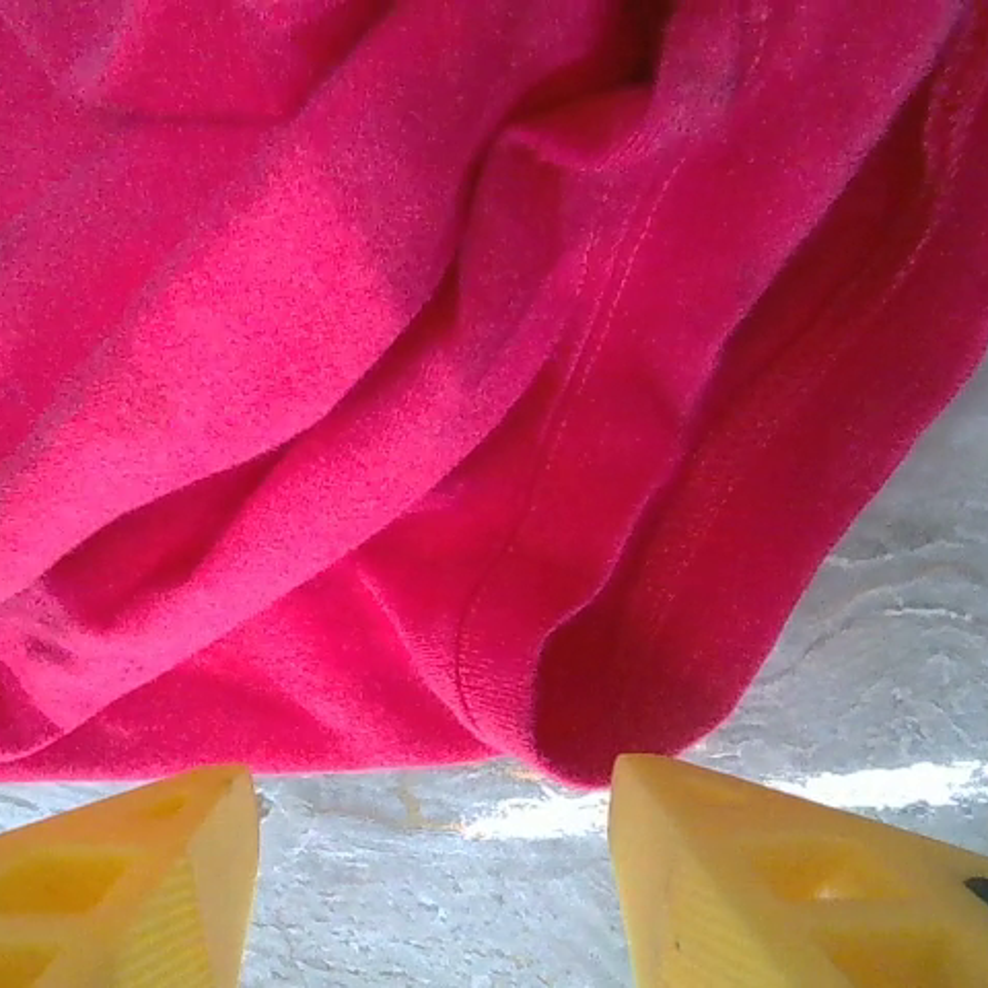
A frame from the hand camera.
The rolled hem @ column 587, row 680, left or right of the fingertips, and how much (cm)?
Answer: 2.6 cm right
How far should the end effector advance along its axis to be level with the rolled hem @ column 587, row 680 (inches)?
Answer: 1.4 in
